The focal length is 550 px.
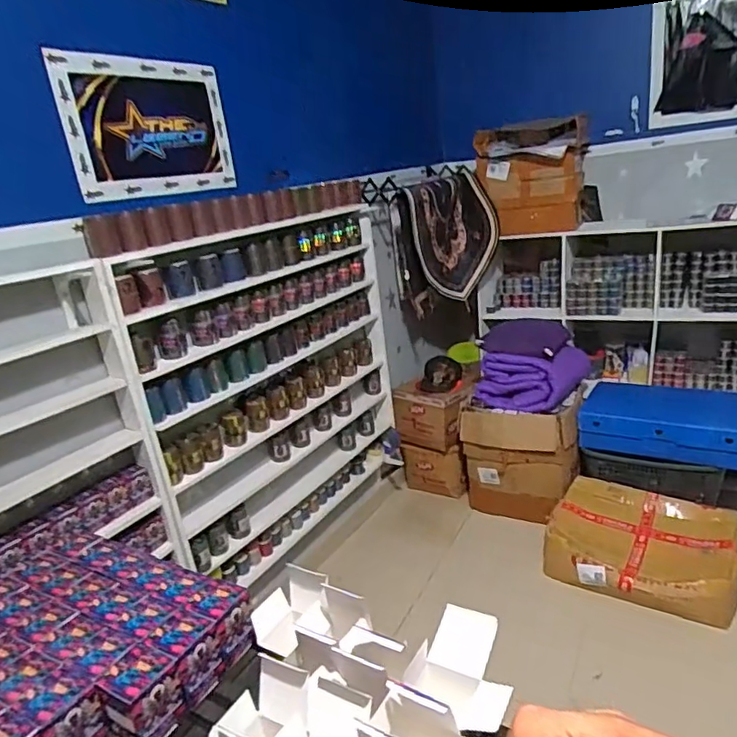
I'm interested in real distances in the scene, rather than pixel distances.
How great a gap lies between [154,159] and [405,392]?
61.11 inches

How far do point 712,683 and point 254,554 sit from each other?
1516mm

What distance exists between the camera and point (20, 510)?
4.344 ft

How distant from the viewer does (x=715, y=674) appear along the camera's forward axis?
1628 millimetres

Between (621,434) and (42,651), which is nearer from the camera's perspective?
(42,651)

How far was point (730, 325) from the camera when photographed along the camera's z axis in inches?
97.87

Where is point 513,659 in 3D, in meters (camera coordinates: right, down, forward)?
(0.490, 0.986, 1.853)

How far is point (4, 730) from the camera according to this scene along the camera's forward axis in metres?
0.66

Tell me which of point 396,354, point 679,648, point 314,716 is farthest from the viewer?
point 396,354

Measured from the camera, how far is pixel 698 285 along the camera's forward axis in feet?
8.12

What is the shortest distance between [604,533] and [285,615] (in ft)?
5.81

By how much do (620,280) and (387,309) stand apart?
1112 mm

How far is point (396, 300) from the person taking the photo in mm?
2777

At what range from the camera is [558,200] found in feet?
8.21

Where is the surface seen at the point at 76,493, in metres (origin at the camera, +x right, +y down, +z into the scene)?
(-0.778, 0.333, 1.457)

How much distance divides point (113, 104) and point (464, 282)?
1.69 metres

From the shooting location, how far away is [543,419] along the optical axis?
2.31 metres

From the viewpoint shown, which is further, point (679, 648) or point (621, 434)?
point (621, 434)

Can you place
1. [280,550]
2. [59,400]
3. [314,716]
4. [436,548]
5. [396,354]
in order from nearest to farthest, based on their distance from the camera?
1. [314,716]
2. [59,400]
3. [280,550]
4. [436,548]
5. [396,354]

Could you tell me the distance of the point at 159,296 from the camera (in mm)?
1608

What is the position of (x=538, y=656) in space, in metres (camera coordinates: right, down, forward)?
(0.571, 0.968, 1.837)

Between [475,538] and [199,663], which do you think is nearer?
[199,663]

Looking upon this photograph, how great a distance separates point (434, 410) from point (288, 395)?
864 millimetres
